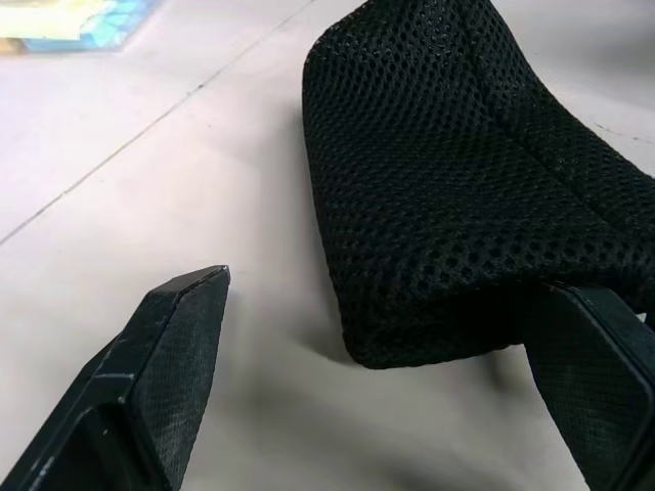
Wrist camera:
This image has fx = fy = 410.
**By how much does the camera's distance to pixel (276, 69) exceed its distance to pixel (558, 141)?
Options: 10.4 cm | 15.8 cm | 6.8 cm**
10.4 cm

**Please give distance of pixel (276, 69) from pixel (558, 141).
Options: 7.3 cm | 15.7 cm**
15.7 cm

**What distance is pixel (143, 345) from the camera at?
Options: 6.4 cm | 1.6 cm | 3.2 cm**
6.4 cm

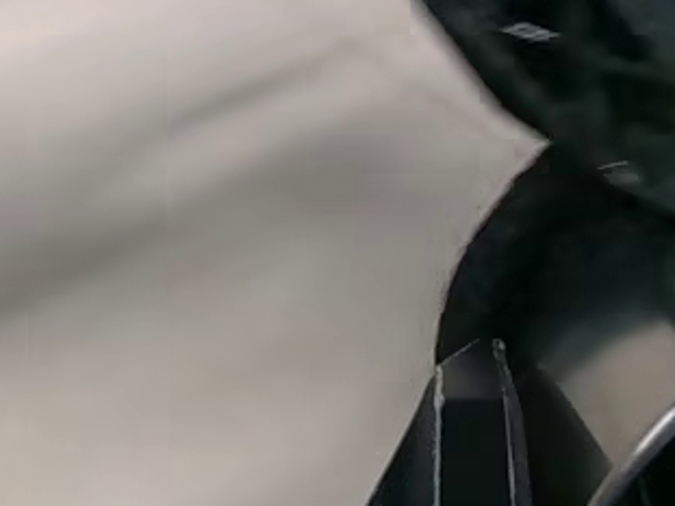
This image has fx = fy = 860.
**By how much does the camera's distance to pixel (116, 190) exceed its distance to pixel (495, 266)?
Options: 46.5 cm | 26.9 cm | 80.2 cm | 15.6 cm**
15.6 cm

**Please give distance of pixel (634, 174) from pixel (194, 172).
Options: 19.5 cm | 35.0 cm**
19.5 cm

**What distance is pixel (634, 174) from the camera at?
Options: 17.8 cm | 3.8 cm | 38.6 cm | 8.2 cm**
8.2 cm

